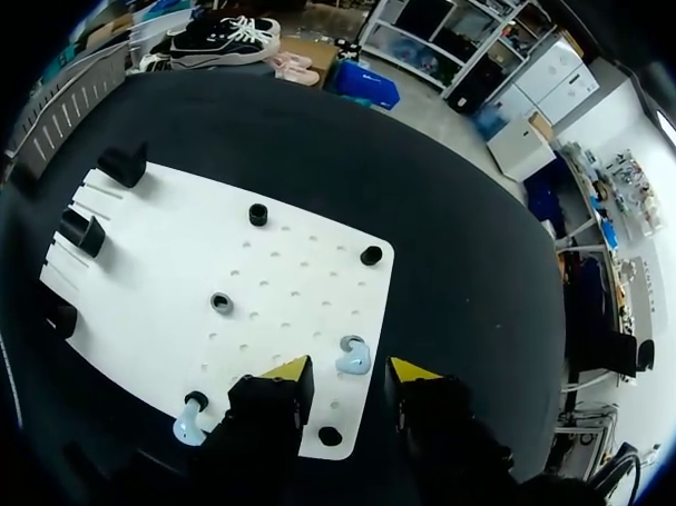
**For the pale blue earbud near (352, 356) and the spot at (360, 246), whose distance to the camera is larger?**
The spot at (360, 246) is further.

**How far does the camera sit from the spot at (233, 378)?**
Roughly 11.0cm.

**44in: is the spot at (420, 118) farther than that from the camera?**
Yes

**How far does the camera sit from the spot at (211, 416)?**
I'd estimate 9.7cm.

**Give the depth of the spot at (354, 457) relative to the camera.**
The camera is 11.3cm from the spot at (354, 457).

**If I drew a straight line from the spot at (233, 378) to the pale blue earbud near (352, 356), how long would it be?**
I'd say 7.0cm.

